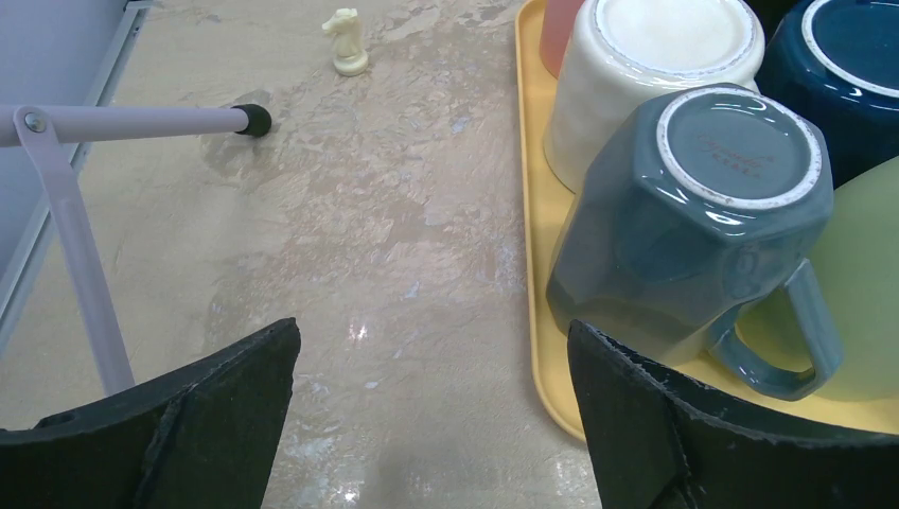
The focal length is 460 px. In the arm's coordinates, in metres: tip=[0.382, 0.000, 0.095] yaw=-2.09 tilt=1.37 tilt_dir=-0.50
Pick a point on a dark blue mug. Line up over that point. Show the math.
Dark blue mug: at (828, 73)
Where the gripper would land: (450, 392)
Offset right in the picture: about 0.160 m
Offset up in the picture: about 0.104 m
Picture right, in the arm's axes = (cos(yaw), sin(yaw)) = (cos(-2.09), sin(-2.09)) = (-0.496, -0.868)
Picture up, in the arm's axes = (-sin(yaw), cos(yaw)) = (0.868, -0.496)
Move = offset right * picture right + offset up * picture up = 0.160 * (-0.496, -0.868) + 0.104 * (0.868, -0.496) = (0.011, -0.190) m
New position = tip + move = (0.382, 0.000) + (0.011, -0.190) = (0.393, -0.190) m
Distance to move = sqrt(0.011^2 + (-0.190)^2) = 0.190 m
Already lined up (within 0.02 m)? 0.190 >= 0.02, so no
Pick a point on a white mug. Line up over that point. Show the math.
White mug: at (653, 48)
Where the gripper would land: (450, 392)
Offset right in the picture: about 0.092 m
Offset up in the picture: about 0.121 m
Picture right, in the arm's axes = (cos(yaw), sin(yaw)) = (cos(-2.09), sin(-2.09)) = (-0.496, -0.868)
Picture up, in the arm's axes = (-sin(yaw), cos(yaw)) = (0.868, -0.496)
Move = offset right * picture right + offset up * picture up = 0.092 * (-0.496, -0.868) + 0.121 * (0.868, -0.496) = (0.059, -0.140) m
New position = tip + move = (0.382, 0.000) + (0.059, -0.140) = (0.441, -0.140) m
Distance to move = sqrt(0.059^2 + (-0.140)^2) = 0.152 m
Already lined up (within 0.02 m)? 0.152 >= 0.02, so no
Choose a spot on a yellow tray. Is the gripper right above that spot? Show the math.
Yellow tray: at (871, 416)
Where the gripper would land: (450, 392)
Offset right in the picture: about 0.188 m
Offset up in the picture: about -0.014 m
Picture right, in the arm's axes = (cos(yaw), sin(yaw)) = (cos(-2.09), sin(-2.09)) = (-0.496, -0.868)
Picture up, in the arm's axes = (-sin(yaw), cos(yaw)) = (0.868, -0.496)
Move = offset right * picture right + offset up * picture up = 0.188 * (-0.496, -0.868) + (-0.014) * (0.868, -0.496) = (-0.105, -0.156) m
New position = tip + move = (0.382, 0.000) + (-0.105, -0.156) = (0.277, -0.156) m
Distance to move = sqrt((-0.105)^2 + (-0.156)^2) = 0.188 m
Lined up (within 0.02 m)? 0.188 >= 0.02, so no
